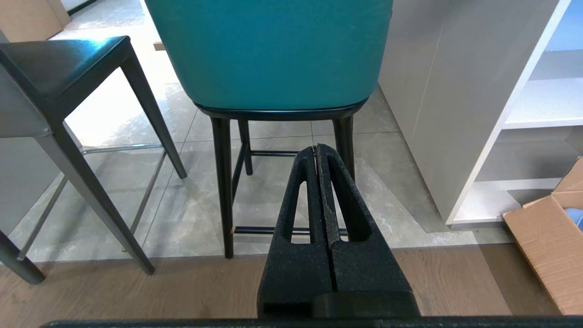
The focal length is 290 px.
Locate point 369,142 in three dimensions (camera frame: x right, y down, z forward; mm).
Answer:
(337, -101, 1321)

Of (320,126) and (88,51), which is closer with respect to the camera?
(88,51)

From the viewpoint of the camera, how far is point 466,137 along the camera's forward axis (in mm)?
738

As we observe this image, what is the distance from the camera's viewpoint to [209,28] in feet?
1.39

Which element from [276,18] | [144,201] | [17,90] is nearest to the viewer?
[276,18]

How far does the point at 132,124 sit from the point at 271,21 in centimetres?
139.4

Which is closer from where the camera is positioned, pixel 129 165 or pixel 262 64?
pixel 262 64

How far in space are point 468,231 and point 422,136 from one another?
1.139ft

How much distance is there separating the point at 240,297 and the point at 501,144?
3.494 feet

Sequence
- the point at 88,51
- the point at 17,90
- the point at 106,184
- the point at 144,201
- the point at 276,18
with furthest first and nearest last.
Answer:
the point at 106,184 > the point at 144,201 > the point at 88,51 > the point at 17,90 > the point at 276,18

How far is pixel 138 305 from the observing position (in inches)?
33.47

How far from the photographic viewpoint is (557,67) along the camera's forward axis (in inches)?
31.12

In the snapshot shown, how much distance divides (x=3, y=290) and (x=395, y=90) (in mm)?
1564

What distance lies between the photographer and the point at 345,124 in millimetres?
627

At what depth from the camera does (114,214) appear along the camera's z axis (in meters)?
0.75

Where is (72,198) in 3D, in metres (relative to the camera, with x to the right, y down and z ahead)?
(-0.890, 0.135, 1.168)

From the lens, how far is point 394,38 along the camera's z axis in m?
1.24

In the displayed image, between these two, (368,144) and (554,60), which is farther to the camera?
(368,144)

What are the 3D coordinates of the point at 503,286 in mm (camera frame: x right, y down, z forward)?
(595, 344, 831)

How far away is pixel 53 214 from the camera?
1.11 m

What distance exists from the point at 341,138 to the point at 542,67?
0.63m

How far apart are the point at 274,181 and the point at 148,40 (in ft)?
6.57

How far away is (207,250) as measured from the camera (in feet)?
3.18
